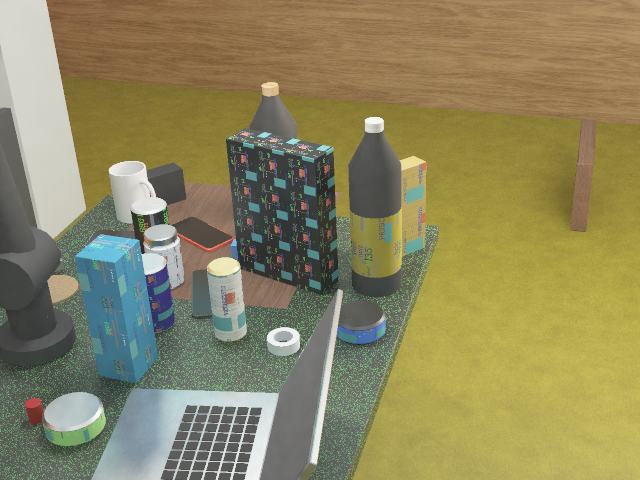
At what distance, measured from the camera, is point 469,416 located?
2229mm

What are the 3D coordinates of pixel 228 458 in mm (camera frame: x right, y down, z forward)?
(-123, 294, 1200)

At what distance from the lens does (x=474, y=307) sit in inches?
104.42

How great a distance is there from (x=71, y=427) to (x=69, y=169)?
6.872 ft

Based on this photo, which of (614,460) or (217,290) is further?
(614,460)

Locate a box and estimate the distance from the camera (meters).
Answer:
(168,182), 1.883 meters

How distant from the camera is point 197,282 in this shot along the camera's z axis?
1608mm

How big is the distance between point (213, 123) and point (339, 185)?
2.934 feet

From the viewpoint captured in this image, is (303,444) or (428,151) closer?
(303,444)

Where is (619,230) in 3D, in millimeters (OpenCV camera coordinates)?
(1014, -32, 3020)

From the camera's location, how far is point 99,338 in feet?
4.435

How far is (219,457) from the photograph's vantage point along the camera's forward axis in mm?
1202

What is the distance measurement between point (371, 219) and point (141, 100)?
10.152ft

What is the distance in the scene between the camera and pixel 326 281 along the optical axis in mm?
1569

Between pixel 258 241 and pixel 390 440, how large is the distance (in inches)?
31.38

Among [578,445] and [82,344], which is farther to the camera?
[578,445]

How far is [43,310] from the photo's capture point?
141.5 centimetres

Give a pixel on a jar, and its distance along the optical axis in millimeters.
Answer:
[167,247], 1562 millimeters

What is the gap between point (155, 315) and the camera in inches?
57.69
